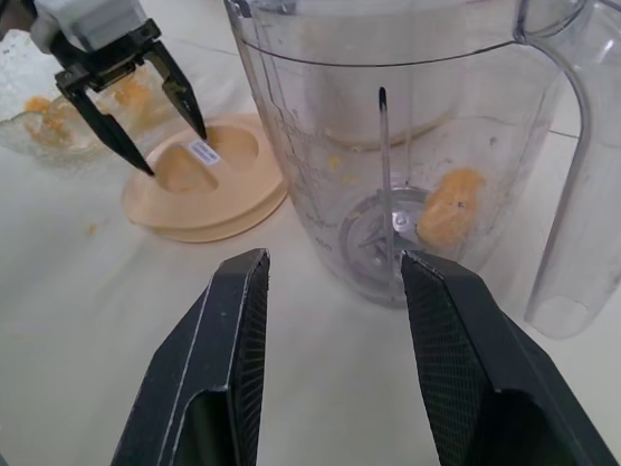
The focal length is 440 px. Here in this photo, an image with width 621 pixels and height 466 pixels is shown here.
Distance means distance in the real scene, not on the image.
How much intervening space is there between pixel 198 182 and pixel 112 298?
103 millimetres

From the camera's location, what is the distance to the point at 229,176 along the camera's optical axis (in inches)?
12.60

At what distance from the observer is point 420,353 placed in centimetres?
8.5

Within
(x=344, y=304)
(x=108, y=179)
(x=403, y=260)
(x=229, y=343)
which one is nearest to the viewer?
(x=229, y=343)

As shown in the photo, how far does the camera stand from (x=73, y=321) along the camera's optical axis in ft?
0.926

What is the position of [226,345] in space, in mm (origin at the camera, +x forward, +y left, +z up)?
(62, 12, -16)

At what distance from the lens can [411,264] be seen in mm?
92

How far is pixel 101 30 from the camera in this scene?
0.235 metres

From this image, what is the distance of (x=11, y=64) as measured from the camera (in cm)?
40.9

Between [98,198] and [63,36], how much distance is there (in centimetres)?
15.1

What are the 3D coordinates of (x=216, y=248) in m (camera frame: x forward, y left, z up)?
(0.303, 0.065, -0.011)

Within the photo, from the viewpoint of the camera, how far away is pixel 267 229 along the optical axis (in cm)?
30.6

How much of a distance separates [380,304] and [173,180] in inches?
7.45

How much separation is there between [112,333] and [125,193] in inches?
4.41

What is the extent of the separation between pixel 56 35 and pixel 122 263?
0.489 ft

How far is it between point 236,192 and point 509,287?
0.186 meters

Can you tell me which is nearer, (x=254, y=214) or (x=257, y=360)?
(x=257, y=360)

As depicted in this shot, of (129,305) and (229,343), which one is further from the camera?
(129,305)

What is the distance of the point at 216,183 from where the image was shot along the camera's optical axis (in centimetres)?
32.2

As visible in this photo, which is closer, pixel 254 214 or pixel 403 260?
pixel 403 260

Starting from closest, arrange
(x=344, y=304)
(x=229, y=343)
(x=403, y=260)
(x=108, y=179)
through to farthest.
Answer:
1. (x=229, y=343)
2. (x=403, y=260)
3. (x=344, y=304)
4. (x=108, y=179)

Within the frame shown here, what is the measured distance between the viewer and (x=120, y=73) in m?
0.289

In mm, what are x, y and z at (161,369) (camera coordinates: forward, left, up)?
(61, 21, -19)
